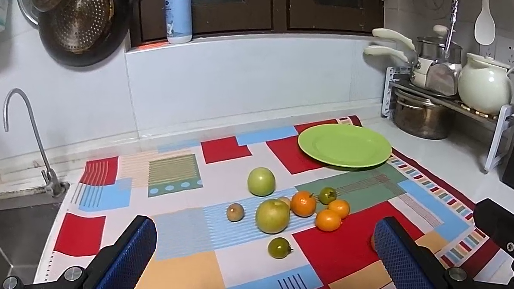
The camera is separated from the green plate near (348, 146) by 609 millimetres.
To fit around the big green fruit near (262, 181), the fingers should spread 47 millimetres.
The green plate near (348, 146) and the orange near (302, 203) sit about 276 millimetres from each other.
